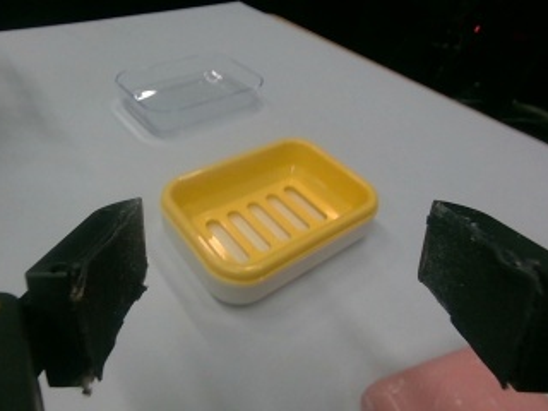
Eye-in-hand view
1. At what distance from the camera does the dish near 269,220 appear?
10.3 in.
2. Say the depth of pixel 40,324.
2.4 in.
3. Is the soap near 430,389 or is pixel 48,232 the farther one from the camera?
Pixel 48,232.
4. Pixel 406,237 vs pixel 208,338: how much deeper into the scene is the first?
3.1 in.
